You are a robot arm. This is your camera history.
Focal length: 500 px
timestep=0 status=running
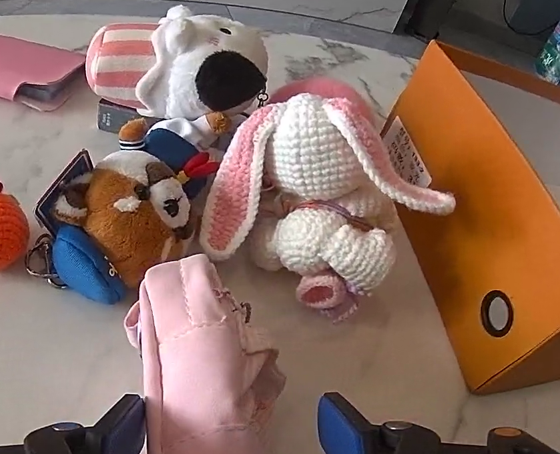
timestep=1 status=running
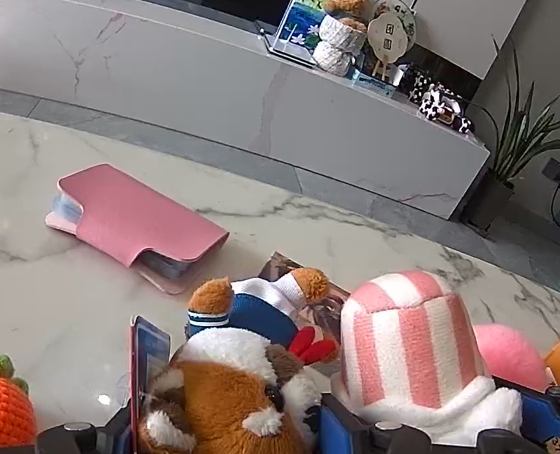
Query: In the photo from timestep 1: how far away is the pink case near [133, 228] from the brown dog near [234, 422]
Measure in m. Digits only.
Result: 0.184
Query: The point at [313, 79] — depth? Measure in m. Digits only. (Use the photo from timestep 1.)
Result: 1.362
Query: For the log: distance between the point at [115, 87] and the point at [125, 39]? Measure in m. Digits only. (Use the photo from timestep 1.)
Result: 0.142
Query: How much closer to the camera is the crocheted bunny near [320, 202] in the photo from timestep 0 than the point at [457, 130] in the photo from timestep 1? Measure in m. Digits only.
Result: 1.304
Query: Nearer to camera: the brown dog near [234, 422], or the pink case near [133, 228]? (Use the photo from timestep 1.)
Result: brown dog
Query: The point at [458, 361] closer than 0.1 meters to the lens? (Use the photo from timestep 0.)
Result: No.
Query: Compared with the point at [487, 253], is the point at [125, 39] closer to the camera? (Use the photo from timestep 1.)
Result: Yes.
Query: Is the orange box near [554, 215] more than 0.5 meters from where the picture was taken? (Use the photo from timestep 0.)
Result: No.
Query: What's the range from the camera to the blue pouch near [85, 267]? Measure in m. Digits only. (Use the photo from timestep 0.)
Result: 0.210
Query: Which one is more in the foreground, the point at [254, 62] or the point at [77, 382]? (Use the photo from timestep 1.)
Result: point at [77, 382]
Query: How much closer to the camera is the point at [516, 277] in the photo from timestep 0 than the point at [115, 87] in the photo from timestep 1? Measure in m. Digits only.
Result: 1.041
